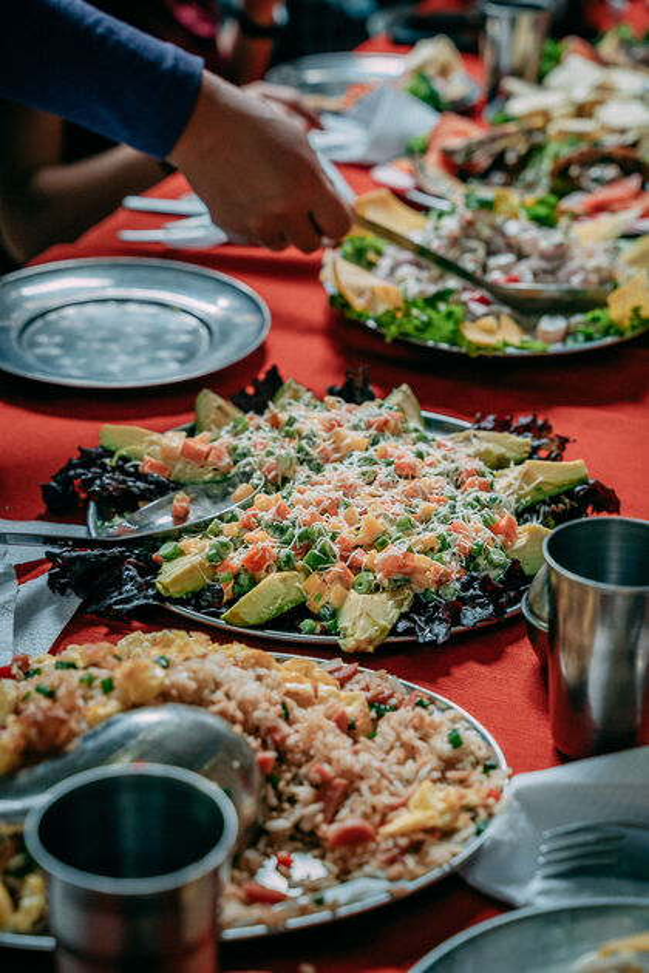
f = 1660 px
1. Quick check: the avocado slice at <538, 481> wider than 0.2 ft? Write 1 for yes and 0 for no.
0
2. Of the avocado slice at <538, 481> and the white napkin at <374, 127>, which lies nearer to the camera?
the avocado slice
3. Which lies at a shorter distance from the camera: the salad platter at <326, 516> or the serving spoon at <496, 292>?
the salad platter
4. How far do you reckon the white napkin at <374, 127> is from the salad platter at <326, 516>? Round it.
roughly 3 ft
